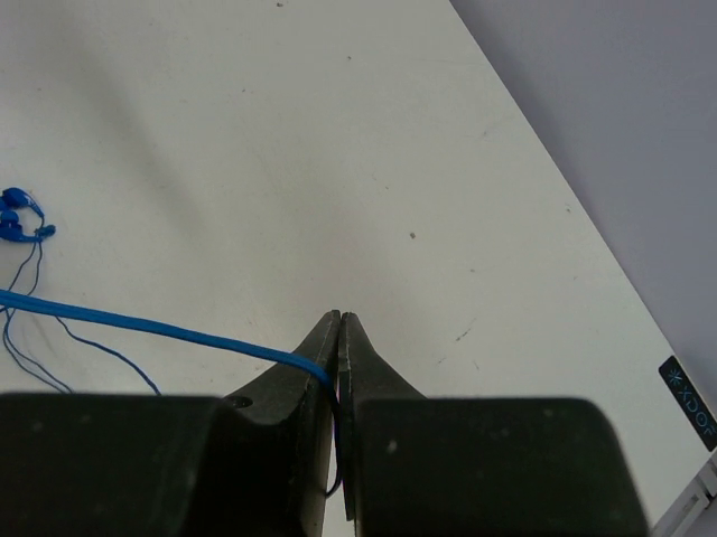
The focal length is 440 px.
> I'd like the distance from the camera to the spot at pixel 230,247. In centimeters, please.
39.1
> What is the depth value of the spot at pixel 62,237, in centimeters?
35.4
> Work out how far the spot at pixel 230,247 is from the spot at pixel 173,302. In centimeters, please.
6.7
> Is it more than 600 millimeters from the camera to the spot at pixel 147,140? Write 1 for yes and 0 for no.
0
